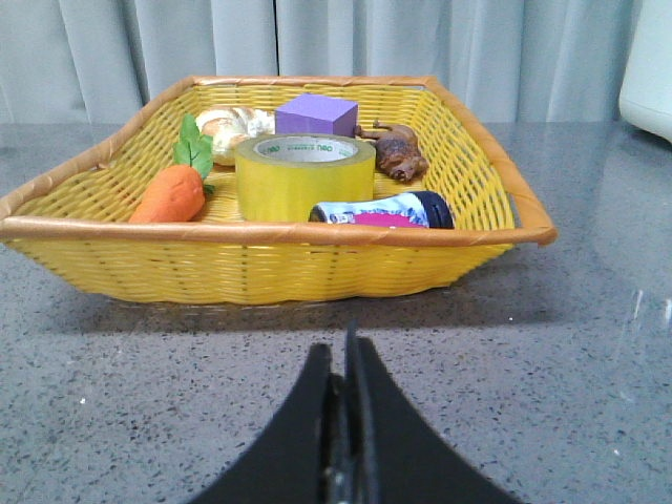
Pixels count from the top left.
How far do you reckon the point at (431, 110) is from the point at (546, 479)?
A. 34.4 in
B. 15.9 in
B
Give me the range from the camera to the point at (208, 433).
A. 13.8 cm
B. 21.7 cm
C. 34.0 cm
B
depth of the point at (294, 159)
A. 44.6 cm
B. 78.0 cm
A
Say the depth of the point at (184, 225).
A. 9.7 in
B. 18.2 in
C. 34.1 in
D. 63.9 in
A
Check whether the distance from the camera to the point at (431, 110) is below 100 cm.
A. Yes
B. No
A
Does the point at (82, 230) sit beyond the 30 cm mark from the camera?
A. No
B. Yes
A
